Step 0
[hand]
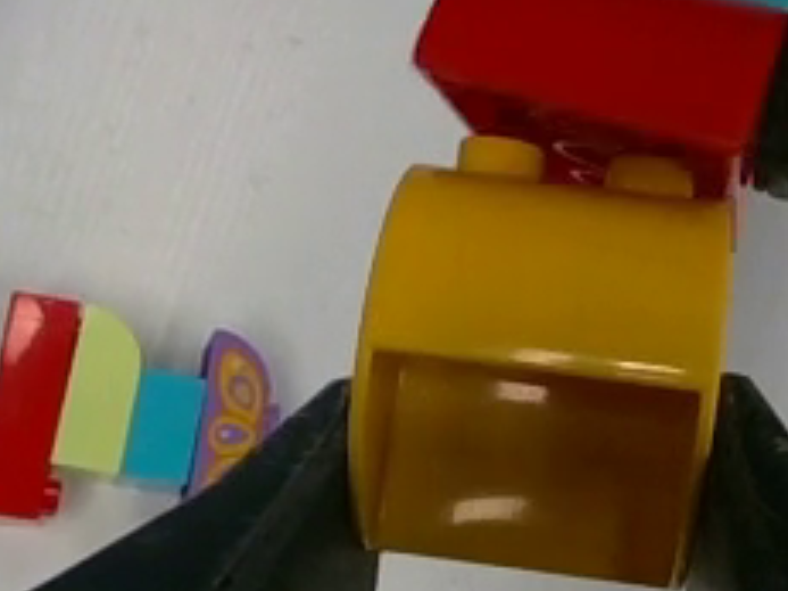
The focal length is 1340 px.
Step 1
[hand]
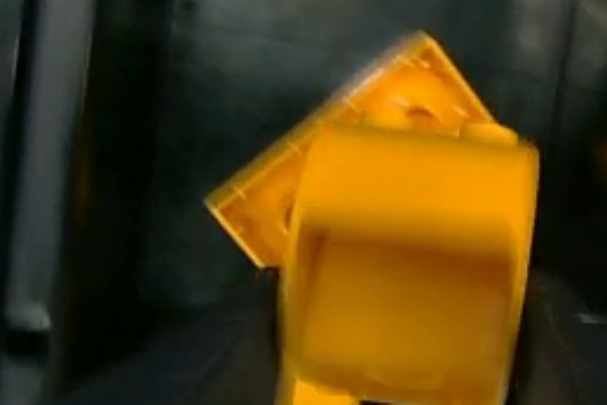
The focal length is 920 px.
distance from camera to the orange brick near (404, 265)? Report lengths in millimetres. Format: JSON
{"estimate_mm": 127}
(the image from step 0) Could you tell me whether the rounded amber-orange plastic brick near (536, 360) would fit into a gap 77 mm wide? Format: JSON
{"estimate": true}
